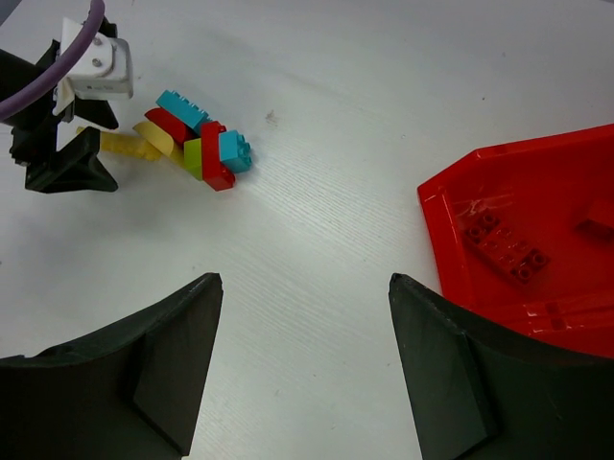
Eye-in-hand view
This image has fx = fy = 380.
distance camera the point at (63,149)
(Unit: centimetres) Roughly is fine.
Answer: Estimated at 33 cm.
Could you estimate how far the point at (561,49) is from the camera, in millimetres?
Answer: I'd say 360 mm.
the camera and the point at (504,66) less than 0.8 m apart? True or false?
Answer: true
